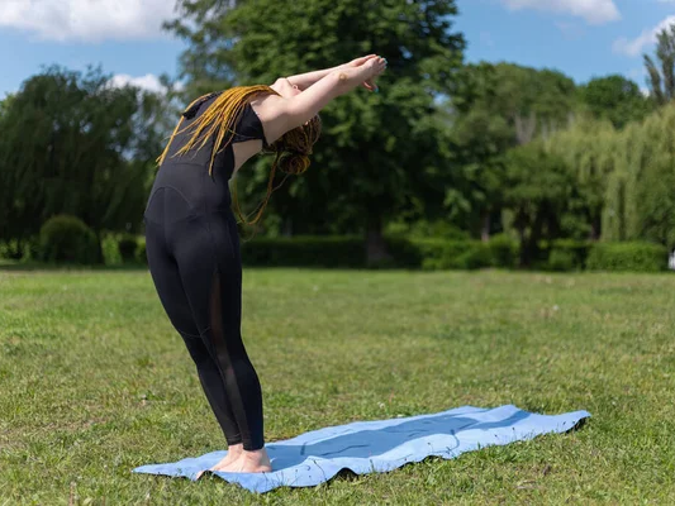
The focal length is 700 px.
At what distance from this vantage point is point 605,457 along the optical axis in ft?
13.7

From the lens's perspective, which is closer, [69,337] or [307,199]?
[69,337]

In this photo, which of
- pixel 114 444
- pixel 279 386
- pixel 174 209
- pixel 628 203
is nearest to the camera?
pixel 174 209

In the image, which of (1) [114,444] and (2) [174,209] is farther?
(1) [114,444]

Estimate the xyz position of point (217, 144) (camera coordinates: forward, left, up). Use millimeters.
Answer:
(3738, 635, 572)

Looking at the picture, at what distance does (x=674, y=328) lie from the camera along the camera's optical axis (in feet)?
26.4

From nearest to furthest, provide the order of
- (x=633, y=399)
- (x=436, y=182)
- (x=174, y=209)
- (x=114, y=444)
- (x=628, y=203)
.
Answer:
(x=174, y=209) → (x=114, y=444) → (x=633, y=399) → (x=628, y=203) → (x=436, y=182)

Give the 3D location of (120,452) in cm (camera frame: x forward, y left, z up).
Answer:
(437, 133, -123)

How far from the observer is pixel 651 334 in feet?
26.4

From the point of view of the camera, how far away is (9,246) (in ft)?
64.0

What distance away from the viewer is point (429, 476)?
12.7 feet

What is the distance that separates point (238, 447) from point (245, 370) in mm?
466

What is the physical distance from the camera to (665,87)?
926 centimetres

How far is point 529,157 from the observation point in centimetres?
2858

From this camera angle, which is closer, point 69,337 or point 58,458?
point 58,458

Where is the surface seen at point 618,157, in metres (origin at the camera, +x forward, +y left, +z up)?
(25.93, -10.43, 3.55)

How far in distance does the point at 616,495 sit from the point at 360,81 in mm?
2630

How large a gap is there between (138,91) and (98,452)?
2612 cm

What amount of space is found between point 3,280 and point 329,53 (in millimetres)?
17447

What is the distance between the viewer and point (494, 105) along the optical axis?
59.3 metres

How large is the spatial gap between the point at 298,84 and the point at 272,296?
35.9 feet

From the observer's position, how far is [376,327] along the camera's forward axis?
10911mm

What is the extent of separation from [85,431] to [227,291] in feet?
6.04
